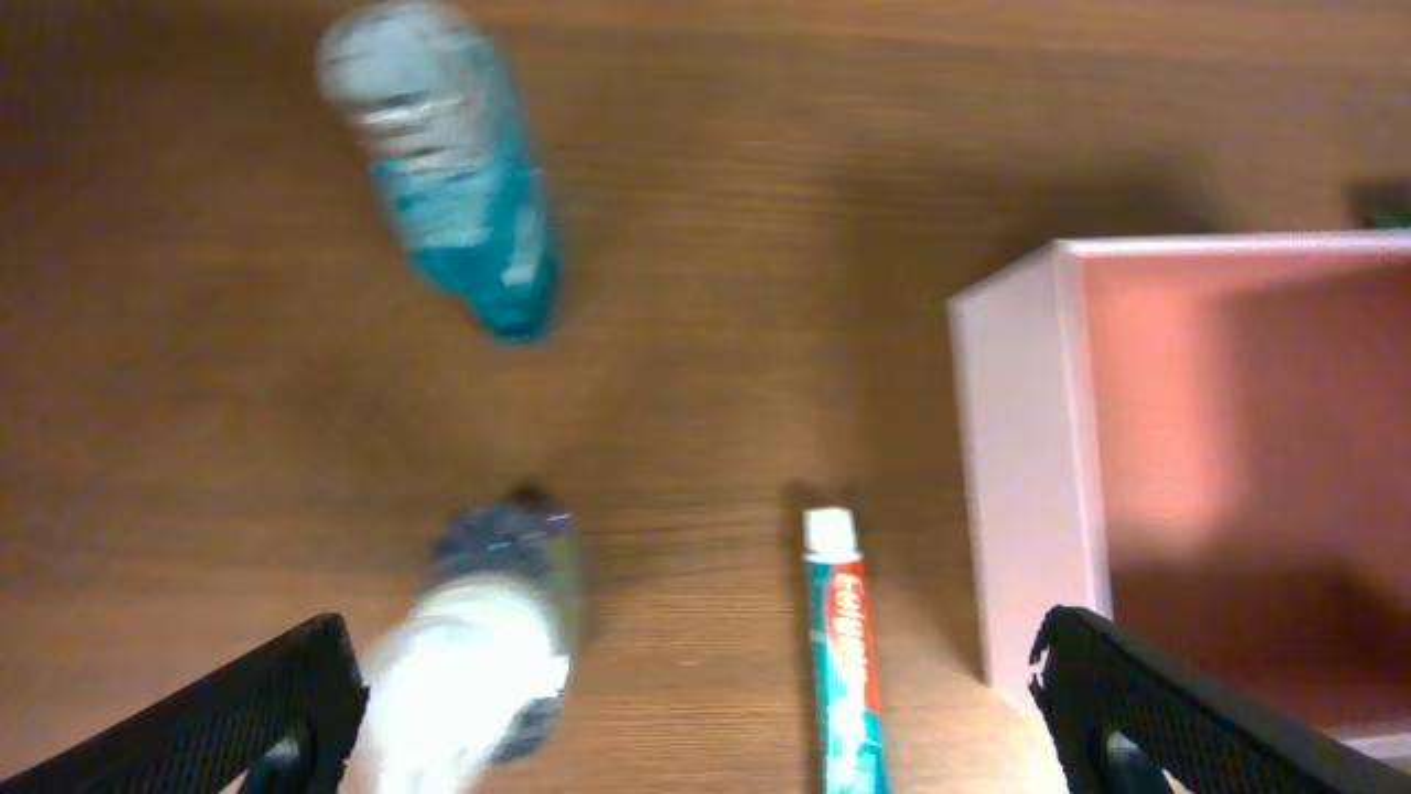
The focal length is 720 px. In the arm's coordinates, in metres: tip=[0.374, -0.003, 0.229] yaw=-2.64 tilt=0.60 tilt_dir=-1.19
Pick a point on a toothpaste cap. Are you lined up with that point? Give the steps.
Toothpaste cap: at (830, 537)
Spot straight below the gripper: (661, 543)
Offset right in the image ≈ 0.075 m
Offset up in the image ≈ 0.004 m
Image right, in the arm's axes = (cos(yaw), sin(yaw)) = (cos(-2.64), sin(-2.64)) = (-0.877, -0.481)
Image up, in the arm's axes = (-sin(yaw), cos(yaw)) = (0.481, -0.877)
Move = offset right × image right + offset up × image up = 0.075 × (-0.877, -0.481) + 0.004 × (0.481, -0.877) = (-0.064, -0.040) m
Goal = tip + move = (0.374, -0.003) + (-0.064, -0.040) = (0.310, -0.043) m
Distance to move = √((-0.064)² + (-0.040)²) = 0.075 m
Lined up (within 0.02 m)? 0.075 ≥ 0.02, so no
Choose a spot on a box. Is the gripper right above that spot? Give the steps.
Box: at (1182, 365)
Spot straight below the gripper: (661, 543)
Offset right in the image ≈ 0.264 m
Offset up in the image ≈ 0.091 m
Image right, in the arm's axes = (cos(yaw), sin(yaw)) = (cos(-2.64), sin(-2.64)) = (-0.877, -0.481)
Image up, in the arm's axes = (-sin(yaw), cos(yaw)) = (0.481, -0.877)
Move = offset right × image right + offset up × image up = 0.264 × (-0.877, -0.481) + 0.091 × (0.481, -0.877) = (-0.188, -0.207) m
Goal = tip + move = (0.374, -0.003) + (-0.188, -0.207) = (0.186, -0.210) m
Distance to move = √((-0.188)² + (-0.207)²) = 0.280 m
Lined up (within 0.02 m)? 0.280 ≥ 0.02, so no
